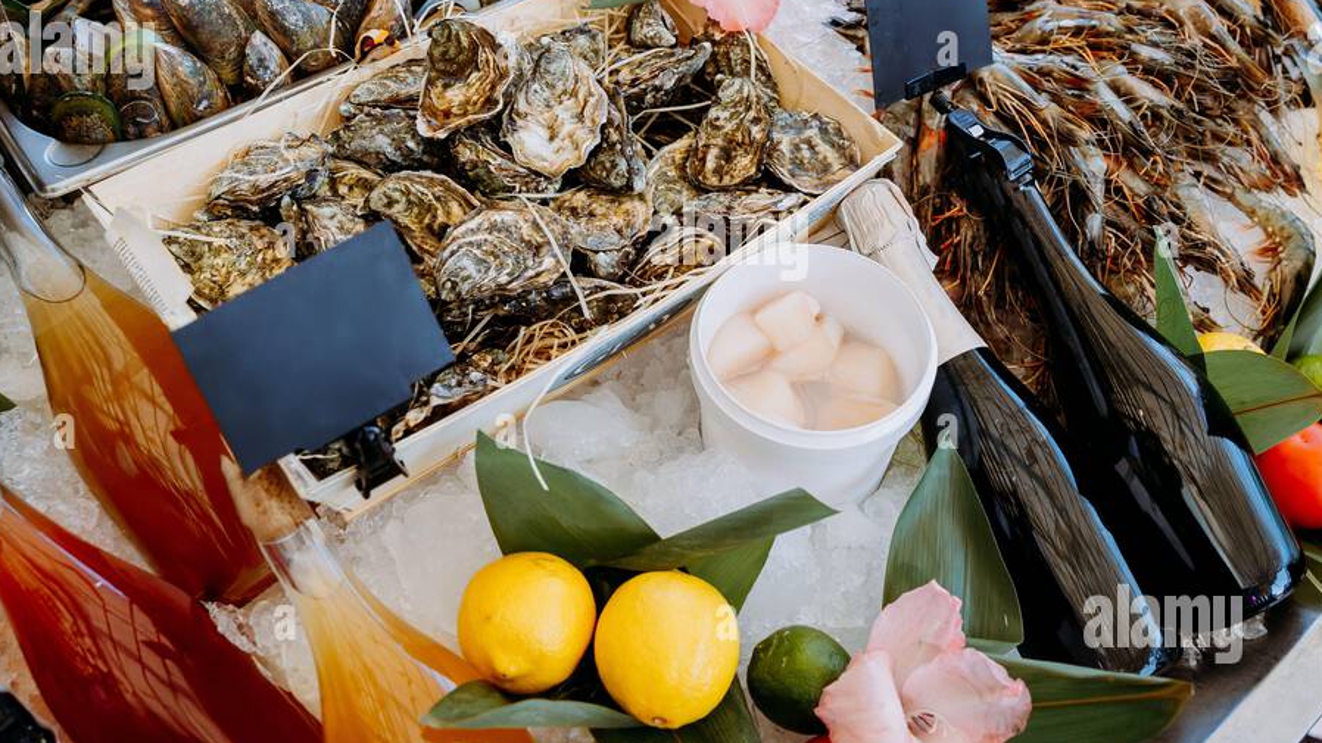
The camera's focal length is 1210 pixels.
Width-wise, the wine bottle near (1135, 415) comes in at 77 millimetres.
Measured end to end, the wooden crate of oyster near (324, 103) is approximately 398 millimetres.
The true length of the blank price tag near (315, 349), not its pixel size, is 96 millimetres.
Of the wine bottle near (1135, 415) and the blank price tag near (315, 349), the more distant from the viewpoint is the wine bottle.
